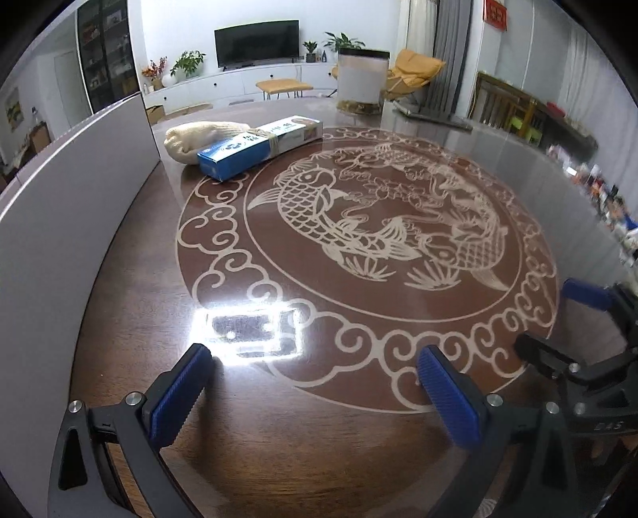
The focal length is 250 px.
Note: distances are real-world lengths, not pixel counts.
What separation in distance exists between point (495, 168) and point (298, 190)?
29.2cm

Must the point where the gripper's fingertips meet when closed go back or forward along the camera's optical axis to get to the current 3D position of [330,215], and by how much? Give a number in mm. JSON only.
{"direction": "forward", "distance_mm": 42}

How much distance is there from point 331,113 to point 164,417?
40.4 centimetres

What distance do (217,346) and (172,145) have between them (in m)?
0.19

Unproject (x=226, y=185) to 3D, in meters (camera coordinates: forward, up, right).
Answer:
(0.197, 0.080, -0.077)

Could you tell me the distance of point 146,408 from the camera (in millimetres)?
59

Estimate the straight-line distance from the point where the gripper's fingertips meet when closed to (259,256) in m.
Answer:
0.06

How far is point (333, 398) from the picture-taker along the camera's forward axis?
0.338ft

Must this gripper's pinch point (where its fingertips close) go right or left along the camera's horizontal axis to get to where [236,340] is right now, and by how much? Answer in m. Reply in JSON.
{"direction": "left", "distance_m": 0.039}

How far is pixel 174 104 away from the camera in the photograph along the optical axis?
1844mm

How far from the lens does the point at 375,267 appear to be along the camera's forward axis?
14.6 cm

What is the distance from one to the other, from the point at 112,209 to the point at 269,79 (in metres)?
2.57

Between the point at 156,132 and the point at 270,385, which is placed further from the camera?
the point at 156,132

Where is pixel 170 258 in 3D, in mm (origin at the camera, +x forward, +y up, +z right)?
(150, 12, -99)

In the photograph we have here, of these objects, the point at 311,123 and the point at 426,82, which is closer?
the point at 311,123

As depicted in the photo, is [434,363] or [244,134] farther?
[244,134]

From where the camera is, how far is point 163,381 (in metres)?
0.07

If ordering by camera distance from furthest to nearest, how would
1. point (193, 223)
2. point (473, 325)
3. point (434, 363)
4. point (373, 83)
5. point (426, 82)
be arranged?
point (426, 82)
point (373, 83)
point (193, 223)
point (473, 325)
point (434, 363)

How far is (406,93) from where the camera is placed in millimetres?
1376

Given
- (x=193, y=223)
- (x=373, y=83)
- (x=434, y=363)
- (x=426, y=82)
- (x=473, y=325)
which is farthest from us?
(x=426, y=82)

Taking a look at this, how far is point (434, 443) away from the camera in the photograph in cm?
8.7

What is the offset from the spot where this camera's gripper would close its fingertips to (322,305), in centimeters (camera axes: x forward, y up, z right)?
(0.1, 1.9, 0.5)

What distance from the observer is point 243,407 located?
0.10 metres

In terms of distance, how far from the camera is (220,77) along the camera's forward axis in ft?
5.71

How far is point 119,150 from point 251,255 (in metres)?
0.18

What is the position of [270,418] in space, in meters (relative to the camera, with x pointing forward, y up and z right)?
(0.097, -0.065, -0.020)

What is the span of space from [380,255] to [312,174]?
0.10 m
